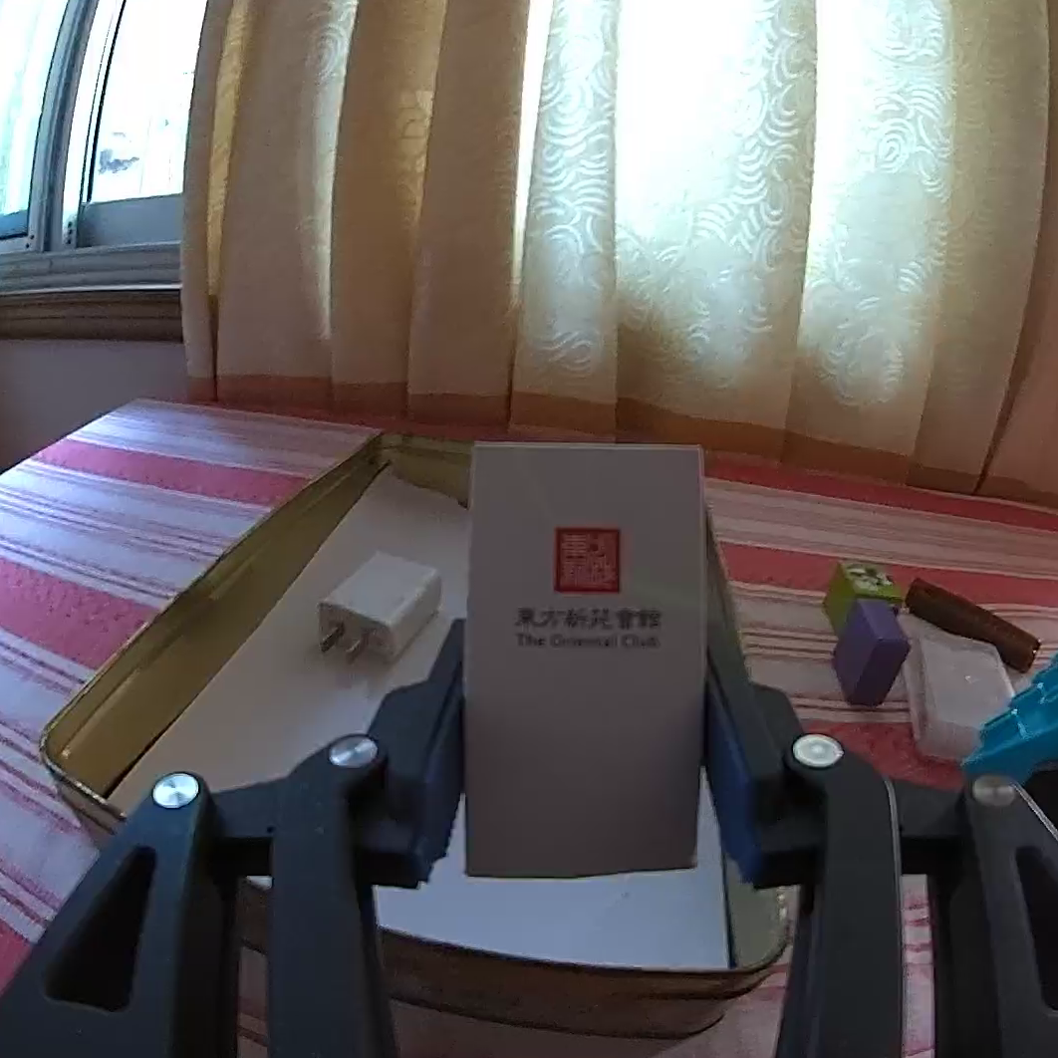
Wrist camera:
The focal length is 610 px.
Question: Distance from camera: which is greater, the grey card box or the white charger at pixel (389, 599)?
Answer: white charger

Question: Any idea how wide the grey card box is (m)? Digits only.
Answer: 0.039

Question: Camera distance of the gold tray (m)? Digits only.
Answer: 0.158

